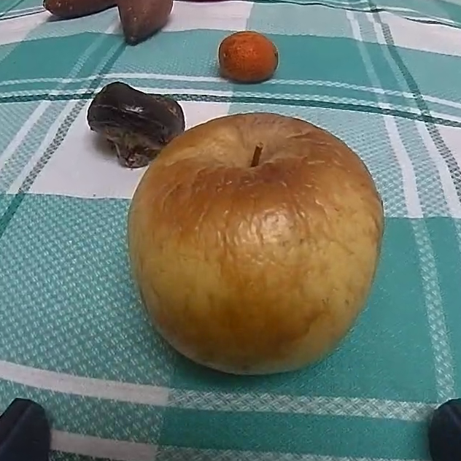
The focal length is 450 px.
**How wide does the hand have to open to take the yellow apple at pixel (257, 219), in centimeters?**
approx. 5.7 centimeters

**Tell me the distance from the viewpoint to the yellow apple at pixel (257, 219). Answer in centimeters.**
approx. 8.8 centimeters

